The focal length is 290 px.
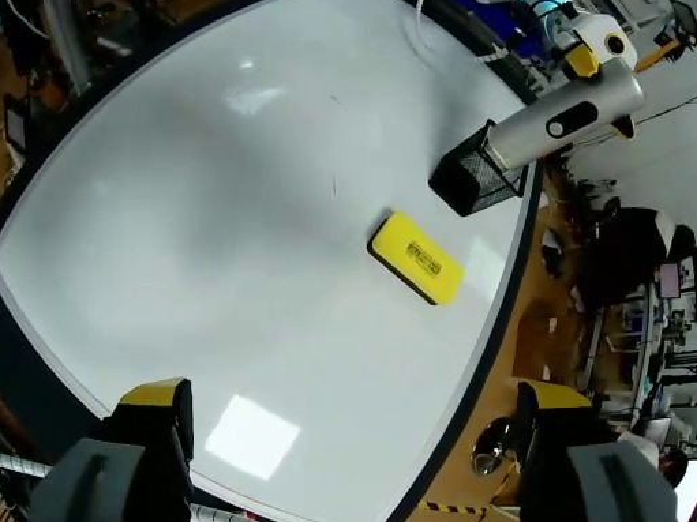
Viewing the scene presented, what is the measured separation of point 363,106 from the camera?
33.9 centimetres

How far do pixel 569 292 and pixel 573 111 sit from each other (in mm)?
2177

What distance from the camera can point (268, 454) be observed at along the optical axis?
22.5 cm

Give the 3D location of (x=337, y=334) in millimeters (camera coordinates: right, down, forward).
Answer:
(-11, 72, 274)

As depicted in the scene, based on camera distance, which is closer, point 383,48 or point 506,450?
point 383,48

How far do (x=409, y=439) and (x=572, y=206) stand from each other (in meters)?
2.640

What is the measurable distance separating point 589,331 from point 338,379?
2430 millimetres

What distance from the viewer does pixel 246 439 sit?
0.222m

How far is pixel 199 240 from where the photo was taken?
0.797 ft

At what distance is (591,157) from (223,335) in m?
2.955

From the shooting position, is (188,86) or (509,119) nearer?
(509,119)

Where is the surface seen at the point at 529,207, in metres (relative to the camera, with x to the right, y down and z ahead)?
(0.322, -0.095, 0.433)

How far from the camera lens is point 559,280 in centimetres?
168.0

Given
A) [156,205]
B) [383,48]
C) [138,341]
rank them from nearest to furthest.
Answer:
[138,341] < [156,205] < [383,48]

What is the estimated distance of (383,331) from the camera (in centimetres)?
29.2

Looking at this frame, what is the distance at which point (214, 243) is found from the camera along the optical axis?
0.248 meters

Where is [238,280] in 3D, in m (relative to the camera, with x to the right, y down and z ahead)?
(-0.101, 0.017, 0.250)

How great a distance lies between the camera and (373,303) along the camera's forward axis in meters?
0.293

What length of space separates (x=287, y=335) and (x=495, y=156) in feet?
0.912

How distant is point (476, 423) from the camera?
1232mm

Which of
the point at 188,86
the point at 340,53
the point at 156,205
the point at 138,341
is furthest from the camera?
the point at 340,53

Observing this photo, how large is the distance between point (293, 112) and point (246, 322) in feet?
0.783
